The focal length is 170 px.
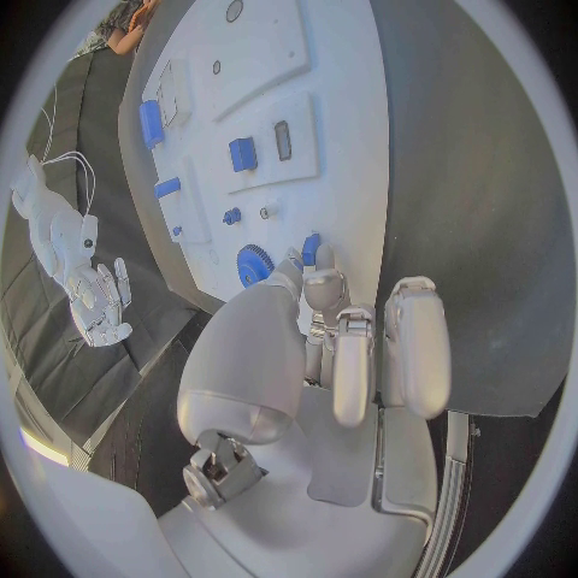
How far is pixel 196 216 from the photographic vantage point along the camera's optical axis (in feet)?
0.672

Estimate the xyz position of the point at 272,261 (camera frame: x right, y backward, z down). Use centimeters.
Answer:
(-2.2, -18.6, -2.7)

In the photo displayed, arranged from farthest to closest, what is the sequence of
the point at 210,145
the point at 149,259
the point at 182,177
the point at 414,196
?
1. the point at 149,259
2. the point at 182,177
3. the point at 210,145
4. the point at 414,196

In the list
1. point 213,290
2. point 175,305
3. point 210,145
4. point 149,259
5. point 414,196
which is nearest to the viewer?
point 414,196

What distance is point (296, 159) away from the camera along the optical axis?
0.109 meters

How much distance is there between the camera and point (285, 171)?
11.9 cm

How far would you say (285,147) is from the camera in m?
0.107

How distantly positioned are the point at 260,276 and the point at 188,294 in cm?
41.8

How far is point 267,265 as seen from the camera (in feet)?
0.587

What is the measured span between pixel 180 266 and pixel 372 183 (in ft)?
1.583

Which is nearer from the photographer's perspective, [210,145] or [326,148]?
[326,148]

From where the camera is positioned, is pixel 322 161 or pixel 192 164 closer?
pixel 322 161

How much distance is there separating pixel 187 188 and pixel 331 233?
0.205 metres

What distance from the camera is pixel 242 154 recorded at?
0.368 feet

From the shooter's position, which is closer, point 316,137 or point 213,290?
point 316,137

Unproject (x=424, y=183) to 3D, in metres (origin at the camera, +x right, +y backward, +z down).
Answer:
(0.093, -0.082, -0.060)

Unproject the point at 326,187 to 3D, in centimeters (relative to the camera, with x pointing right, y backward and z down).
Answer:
(2.7, -11.5, -6.5)

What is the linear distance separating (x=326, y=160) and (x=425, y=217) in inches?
3.20

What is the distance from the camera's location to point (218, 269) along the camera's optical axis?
0.868 ft

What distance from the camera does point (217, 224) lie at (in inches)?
8.18

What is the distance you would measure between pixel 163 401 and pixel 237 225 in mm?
959

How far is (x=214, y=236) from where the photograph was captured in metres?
0.225

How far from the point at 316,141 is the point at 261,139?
47 mm
